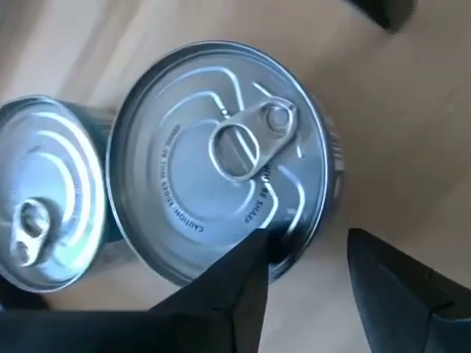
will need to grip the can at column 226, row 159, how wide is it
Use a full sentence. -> The physical width of the can at column 226, row 159 comes out to 0.08 m.
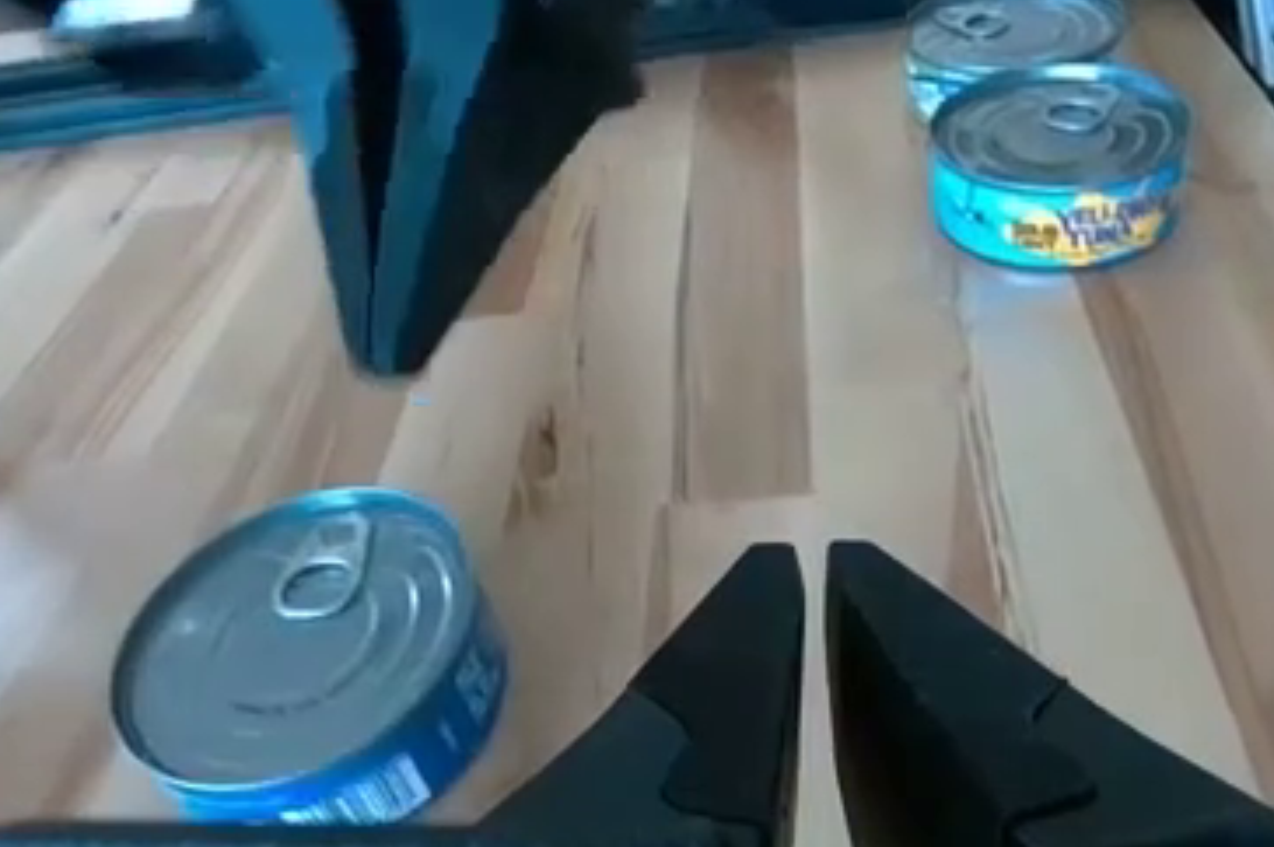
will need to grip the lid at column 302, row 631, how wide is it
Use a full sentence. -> The physical width of the lid at column 302, row 631 comes out to 0.08 m.
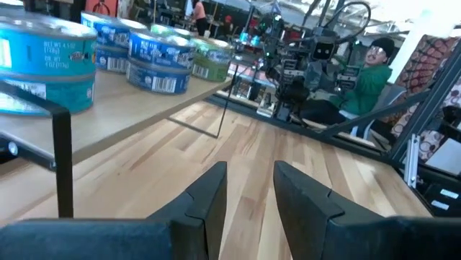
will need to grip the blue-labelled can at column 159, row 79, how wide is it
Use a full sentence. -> The physical width of the blue-labelled can at column 159, row 79 comes out to 0.03 m.
